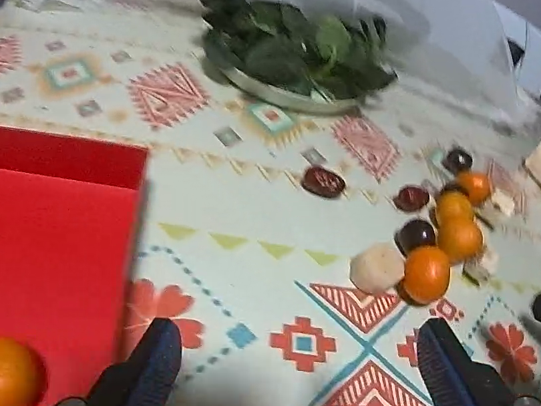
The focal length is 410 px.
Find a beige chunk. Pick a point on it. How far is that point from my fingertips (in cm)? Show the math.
Where the fingertips would meet: pixel (299, 322), depth ≈ 13.1 cm
Beige chunk: pixel (379, 268), depth ≈ 24.4 cm
Forward = object depth - fingertip depth = 24.4 - 13.1 = 11.3 cm
Right of the fingertips ≈ 4.8 cm
Down from the fingertips ≈ -0.3 cm
Distance = √(forward² + right² + down²) = √(11.3² + 4.8² + (-0.3)²) = 12.3 cm
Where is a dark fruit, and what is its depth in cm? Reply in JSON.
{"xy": [416, 234], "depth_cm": 27.6}
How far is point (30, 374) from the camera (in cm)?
13.1
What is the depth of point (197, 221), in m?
0.24
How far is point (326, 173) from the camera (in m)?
0.29
